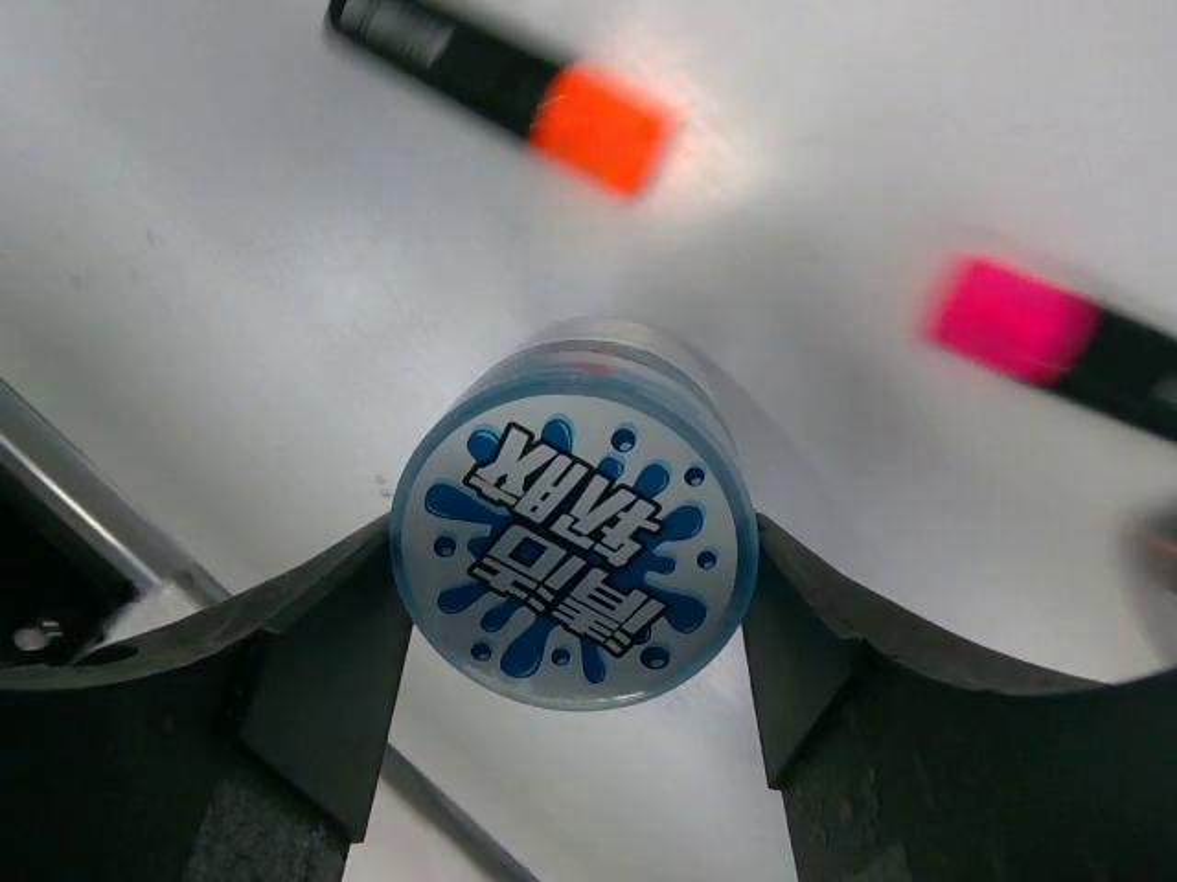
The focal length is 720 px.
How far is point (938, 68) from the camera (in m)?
0.201
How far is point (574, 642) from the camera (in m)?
0.121
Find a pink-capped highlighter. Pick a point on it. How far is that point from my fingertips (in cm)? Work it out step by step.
Where the fingertips would meet: at (575, 528), depth ≈ 14.9 cm
Pink-capped highlighter: at (1043, 335), depth ≈ 20.0 cm
Forward = object depth − fingertip depth = 20.0 − 14.9 = 5.1 cm
Right of the fingertips ≈ 12.8 cm
Down from the fingertips ≈ -4.7 cm
Total distance = √(forward² + right² + down²) = √(5.1² + 12.8² + (-4.7)²) = 14.6 cm
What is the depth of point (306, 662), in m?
0.092
